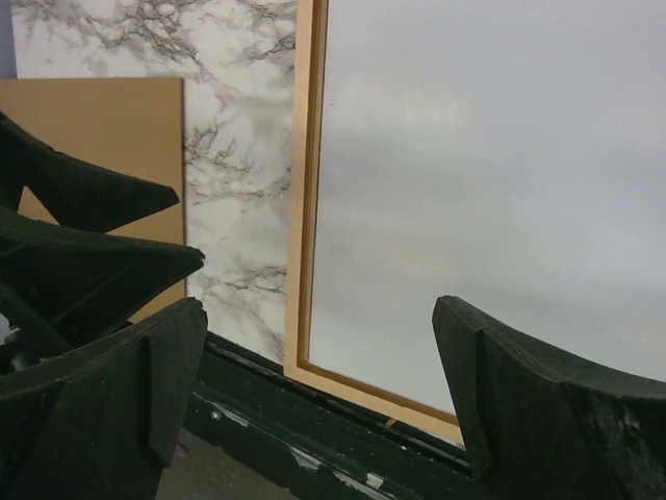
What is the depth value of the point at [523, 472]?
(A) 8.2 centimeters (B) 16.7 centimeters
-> A
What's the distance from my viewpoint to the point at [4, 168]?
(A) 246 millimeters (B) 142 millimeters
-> A
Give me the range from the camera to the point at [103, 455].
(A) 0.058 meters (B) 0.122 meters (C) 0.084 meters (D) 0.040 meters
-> C
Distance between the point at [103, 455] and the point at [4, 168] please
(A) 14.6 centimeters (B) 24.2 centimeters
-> B
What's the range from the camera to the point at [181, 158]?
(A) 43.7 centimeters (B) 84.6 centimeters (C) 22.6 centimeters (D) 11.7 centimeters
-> A
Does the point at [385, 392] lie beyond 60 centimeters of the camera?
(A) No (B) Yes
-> A
